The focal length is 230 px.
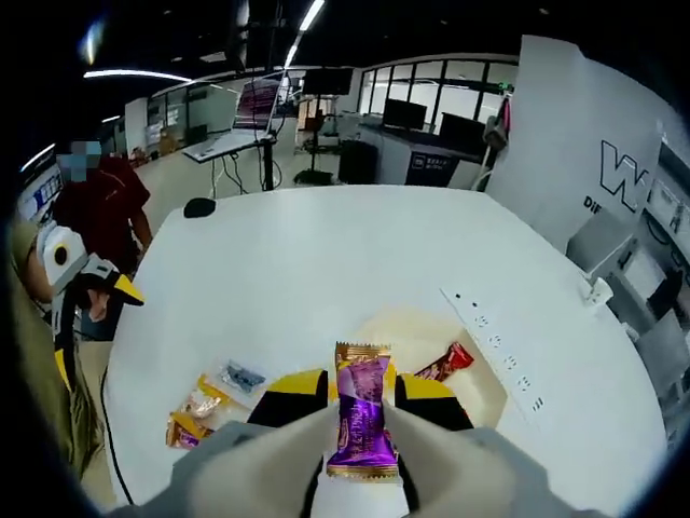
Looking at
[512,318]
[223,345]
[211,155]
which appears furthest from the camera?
[211,155]

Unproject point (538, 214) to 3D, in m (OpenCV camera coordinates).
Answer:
(1.820, -0.564, 1.705)

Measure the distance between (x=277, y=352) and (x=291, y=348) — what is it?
18 mm

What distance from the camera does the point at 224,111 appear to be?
3.320m

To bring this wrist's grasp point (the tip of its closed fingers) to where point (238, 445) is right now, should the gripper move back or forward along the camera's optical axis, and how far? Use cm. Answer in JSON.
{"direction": "back", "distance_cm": 8.4}

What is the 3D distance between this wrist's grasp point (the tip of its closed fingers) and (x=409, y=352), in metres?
0.149

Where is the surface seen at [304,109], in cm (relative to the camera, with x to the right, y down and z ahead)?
(-102.0, -306.0, 344.6)

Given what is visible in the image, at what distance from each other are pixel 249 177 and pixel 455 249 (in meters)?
2.869

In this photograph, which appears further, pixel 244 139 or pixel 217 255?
pixel 244 139

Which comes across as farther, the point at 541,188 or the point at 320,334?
the point at 541,188

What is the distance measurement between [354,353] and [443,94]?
446.4 centimetres

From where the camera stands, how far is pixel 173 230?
39.8cm

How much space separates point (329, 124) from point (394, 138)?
242.5 centimetres

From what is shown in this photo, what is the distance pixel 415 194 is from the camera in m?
0.670

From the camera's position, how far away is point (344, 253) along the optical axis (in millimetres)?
400

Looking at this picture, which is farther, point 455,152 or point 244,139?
point 455,152

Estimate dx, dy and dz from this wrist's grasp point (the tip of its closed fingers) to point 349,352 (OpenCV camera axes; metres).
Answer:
(-0.017, -0.003, 0.010)

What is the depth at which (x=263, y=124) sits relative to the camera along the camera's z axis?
1.933 ft

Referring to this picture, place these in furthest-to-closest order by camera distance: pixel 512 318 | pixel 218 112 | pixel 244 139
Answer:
pixel 218 112, pixel 244 139, pixel 512 318

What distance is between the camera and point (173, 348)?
0.693ft

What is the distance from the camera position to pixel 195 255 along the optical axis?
348 millimetres

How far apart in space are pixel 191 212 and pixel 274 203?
8.80 inches

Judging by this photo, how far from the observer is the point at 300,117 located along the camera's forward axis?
356.3cm

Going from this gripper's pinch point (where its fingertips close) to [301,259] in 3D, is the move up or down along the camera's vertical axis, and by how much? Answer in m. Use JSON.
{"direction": "up", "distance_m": 0.073}

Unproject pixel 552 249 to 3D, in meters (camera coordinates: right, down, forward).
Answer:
(0.682, -0.071, 0.577)

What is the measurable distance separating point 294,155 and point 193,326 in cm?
391.1

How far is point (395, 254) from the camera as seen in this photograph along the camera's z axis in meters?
0.416
